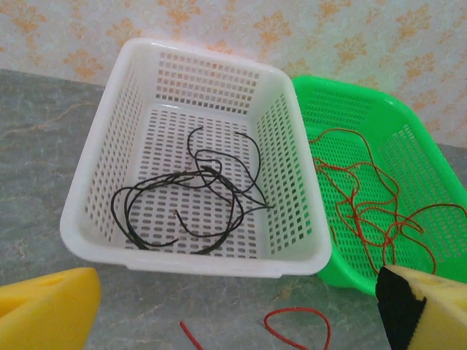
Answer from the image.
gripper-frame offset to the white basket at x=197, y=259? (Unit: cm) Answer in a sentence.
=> It's 3cm to the left, 11cm down and 13cm forward in the gripper's frame.
